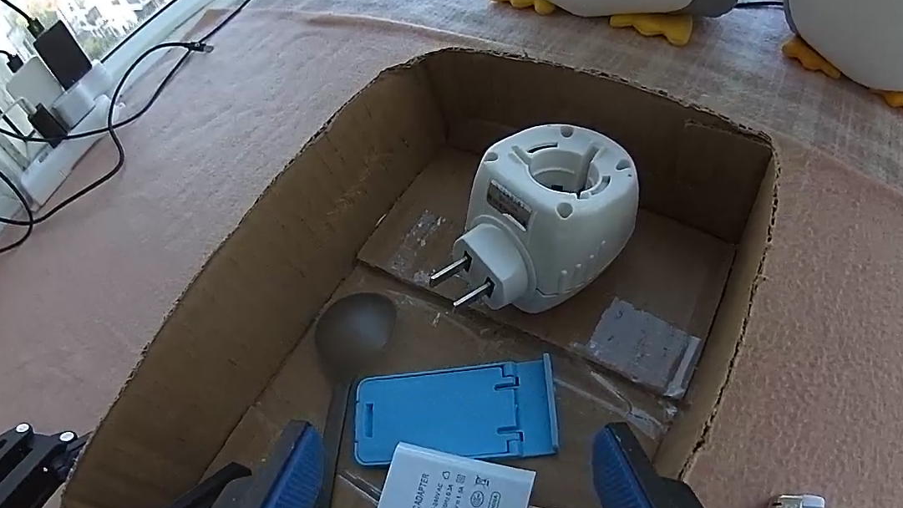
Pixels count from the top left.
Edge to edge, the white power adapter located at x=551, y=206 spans 0.055 m.
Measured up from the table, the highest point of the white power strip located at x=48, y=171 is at 0.027 m.
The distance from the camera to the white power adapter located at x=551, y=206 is 0.157 m.
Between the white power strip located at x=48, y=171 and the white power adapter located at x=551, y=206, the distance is 0.475 m.
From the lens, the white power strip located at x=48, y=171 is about 0.367 m away.
